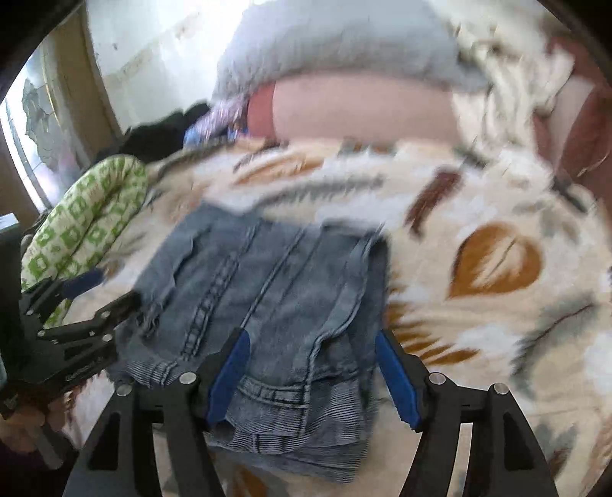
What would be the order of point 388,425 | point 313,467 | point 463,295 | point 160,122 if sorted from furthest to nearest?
point 160,122 > point 463,295 > point 388,425 > point 313,467

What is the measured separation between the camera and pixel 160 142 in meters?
0.557

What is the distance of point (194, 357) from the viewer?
13.3 cm

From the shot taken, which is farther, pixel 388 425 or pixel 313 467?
pixel 388 425

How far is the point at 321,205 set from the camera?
1.048ft

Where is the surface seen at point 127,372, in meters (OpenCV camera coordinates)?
(-0.112, 0.064, 0.102)

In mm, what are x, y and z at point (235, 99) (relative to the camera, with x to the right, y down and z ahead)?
(-211, -479, 514)

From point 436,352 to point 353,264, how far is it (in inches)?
4.12

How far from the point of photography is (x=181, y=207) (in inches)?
15.65

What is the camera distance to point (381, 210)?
11.60 inches

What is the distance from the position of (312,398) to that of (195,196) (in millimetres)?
436

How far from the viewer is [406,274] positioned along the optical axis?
0.226 metres

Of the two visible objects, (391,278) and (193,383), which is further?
(391,278)

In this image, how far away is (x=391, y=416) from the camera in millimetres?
140

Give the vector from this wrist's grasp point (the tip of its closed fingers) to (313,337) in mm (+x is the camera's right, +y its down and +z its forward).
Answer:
(1, 5, 8)

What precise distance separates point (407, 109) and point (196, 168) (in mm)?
503

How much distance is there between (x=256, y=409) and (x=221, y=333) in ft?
0.190

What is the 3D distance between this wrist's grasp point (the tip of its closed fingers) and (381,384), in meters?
0.076

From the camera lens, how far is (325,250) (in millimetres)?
187

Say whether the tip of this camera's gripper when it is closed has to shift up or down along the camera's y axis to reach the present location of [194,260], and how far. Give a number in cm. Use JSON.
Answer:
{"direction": "up", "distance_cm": 4.4}

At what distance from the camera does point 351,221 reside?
11.31 inches

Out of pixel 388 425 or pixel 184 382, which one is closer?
pixel 184 382

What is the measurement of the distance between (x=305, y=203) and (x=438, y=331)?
0.791 ft

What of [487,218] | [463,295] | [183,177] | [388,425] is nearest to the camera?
[388,425]

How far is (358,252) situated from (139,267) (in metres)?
0.329

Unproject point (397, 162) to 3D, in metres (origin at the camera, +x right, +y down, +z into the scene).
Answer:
(0.164, -0.199, 0.383)

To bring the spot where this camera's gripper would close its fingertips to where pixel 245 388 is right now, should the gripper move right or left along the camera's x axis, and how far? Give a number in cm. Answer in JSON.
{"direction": "left", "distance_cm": 3.8}
